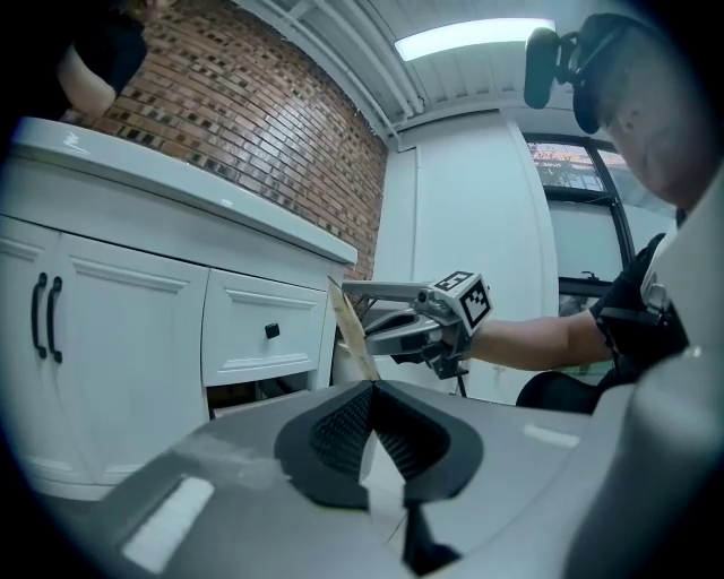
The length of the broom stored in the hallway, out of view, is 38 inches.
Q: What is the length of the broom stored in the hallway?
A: The broom stored in the hallway is 38 inches long.
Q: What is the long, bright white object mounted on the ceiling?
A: It is a ceiling light.
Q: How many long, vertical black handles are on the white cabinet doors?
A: There are two long, vertical black handles on the white cabinet doors.
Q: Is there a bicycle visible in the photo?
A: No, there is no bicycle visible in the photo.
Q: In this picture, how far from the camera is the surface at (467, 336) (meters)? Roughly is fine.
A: 0.21
